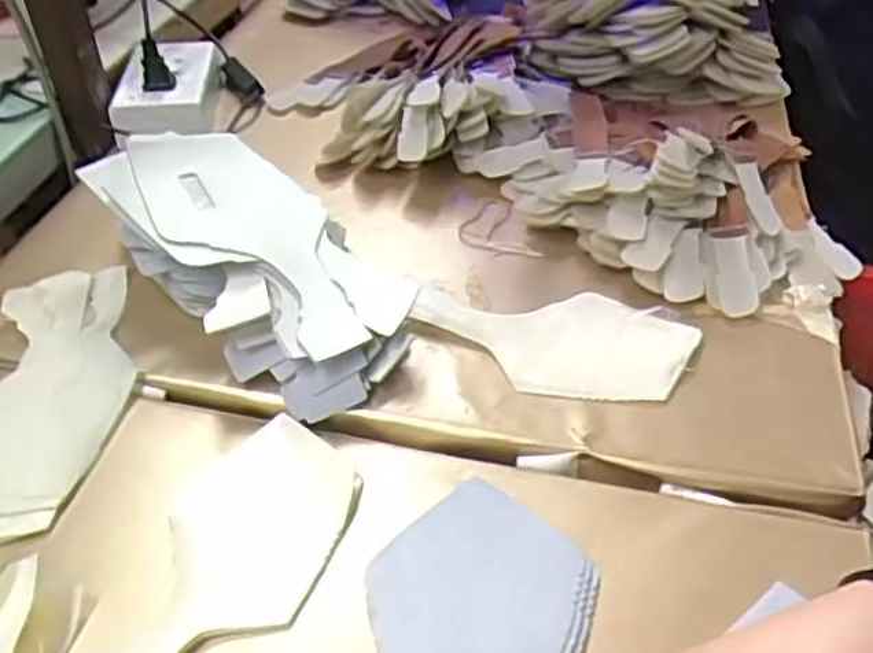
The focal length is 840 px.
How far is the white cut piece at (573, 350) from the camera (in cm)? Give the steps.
Opposite edges: (410, 317), (702, 335)
True size ~ 17.3 cm
Apparent size = sqrt((702 - 410)**2 + (335 - 317)**2) = 293 px
Depth = focal length * true size / apparent size = 840 * 17.3 / 293 = 49.6 cm
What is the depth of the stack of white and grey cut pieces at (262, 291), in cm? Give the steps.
Opposite edges: (90, 164), (361, 404)
True size ~ 21.9 cm
Apparent size = sqrt((361 - 90)**2 + (404 - 164)**2) = 362 px
Depth = focal length * true size / apparent size = 840 * 21.9 / 362 = 50.8 cm
